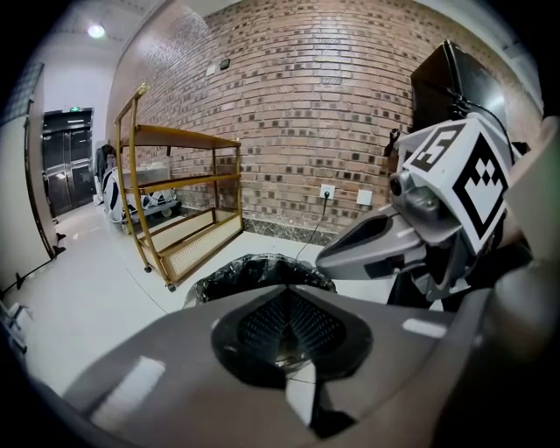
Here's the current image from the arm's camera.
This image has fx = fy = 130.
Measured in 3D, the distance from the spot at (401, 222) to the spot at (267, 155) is eight hundred ninety millimetres.
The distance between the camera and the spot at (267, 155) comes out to eight hundred thirty-five millimetres.
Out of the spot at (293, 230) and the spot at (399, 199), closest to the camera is the spot at (399, 199).
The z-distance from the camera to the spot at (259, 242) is nine hundred thirty-five millimetres.
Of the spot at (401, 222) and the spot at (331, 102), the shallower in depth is the spot at (401, 222).
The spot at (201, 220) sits nine hundred thirty-seven millimetres from the camera.
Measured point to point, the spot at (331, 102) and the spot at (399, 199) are eight hundred seventy-two millimetres apart.
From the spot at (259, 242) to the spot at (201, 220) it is four hundred ninety millimetres.
